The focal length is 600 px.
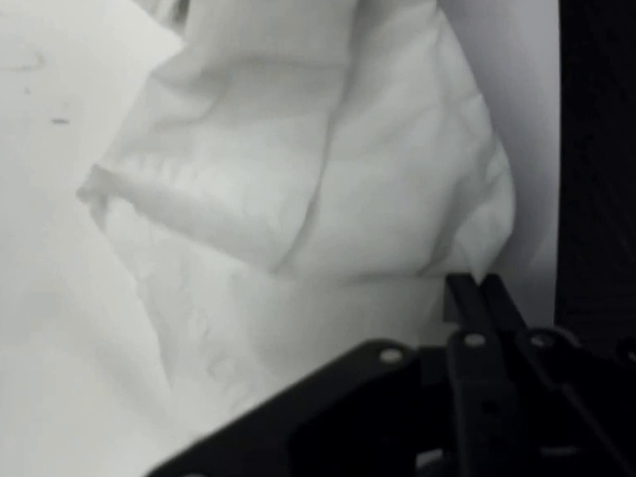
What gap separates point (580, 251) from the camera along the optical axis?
979mm

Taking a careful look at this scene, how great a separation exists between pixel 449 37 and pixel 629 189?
94.2 cm

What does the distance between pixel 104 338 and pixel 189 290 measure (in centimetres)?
4.0

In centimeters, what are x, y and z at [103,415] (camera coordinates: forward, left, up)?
(18.7, 6.5, -5.4)

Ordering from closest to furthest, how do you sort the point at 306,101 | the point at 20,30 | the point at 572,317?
the point at 306,101
the point at 20,30
the point at 572,317

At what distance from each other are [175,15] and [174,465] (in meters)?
0.11

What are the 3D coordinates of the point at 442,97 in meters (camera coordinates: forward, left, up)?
(0.156, -0.033, 0.037)

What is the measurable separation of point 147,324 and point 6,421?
5.2 cm

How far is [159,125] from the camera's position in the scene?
0.501 feet

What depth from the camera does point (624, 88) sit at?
3.082 ft

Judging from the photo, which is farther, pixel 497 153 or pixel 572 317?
pixel 572 317

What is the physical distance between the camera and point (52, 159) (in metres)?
0.18

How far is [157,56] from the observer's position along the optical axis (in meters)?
0.17

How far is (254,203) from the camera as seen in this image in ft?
0.49

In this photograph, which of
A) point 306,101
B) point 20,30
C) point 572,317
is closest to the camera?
point 306,101

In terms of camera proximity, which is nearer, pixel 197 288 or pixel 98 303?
pixel 197 288

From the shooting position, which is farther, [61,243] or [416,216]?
[61,243]

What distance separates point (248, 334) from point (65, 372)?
0.211 ft

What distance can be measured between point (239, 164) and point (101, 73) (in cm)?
5.3

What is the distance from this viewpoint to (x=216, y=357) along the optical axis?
164 mm

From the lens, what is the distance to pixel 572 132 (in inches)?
37.39

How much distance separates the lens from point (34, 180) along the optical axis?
6.95 inches

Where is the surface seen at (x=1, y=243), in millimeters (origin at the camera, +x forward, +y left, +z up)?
(179, 90, -2)
